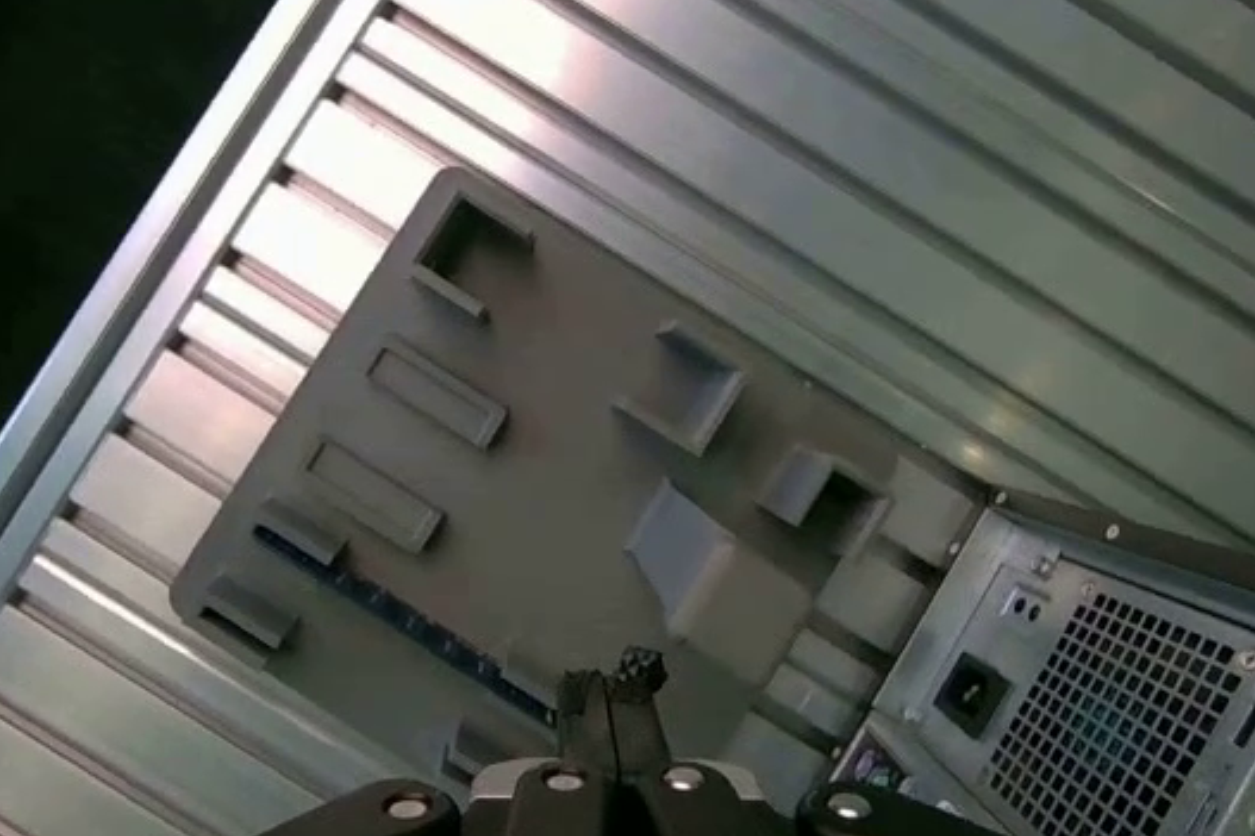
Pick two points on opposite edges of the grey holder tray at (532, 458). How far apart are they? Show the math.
Real size ≈ 16.5 cm
Edge pixels: (454, 664), (685, 300)
Size in the image = √((685 - 454)² + (664 - 300)²) = 431 px
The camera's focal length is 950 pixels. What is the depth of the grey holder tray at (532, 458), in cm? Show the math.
Depth = focal length × real size / size in the image = 950 × 16.5 / 431 = 36.4 cm
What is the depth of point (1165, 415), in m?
0.384
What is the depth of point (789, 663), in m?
0.378
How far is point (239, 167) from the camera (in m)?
0.380
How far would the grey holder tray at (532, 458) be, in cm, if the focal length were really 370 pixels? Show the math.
Depth = focal length × real size / size in the image = 370 × 16.5 / 431 = 14.2 cm
